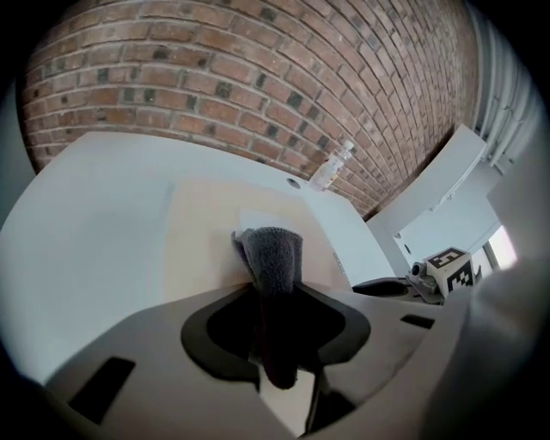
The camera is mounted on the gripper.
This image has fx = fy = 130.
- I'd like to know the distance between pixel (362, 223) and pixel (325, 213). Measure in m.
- 0.318 metres
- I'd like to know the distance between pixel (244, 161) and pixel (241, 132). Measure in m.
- 0.090 metres
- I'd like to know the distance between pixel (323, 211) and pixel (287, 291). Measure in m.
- 0.404 metres
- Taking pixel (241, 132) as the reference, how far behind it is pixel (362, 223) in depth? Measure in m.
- 0.241 metres
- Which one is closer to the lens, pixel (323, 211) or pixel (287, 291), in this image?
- pixel (287, 291)
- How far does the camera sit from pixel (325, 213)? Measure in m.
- 0.437 metres
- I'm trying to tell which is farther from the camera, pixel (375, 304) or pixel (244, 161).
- pixel (244, 161)
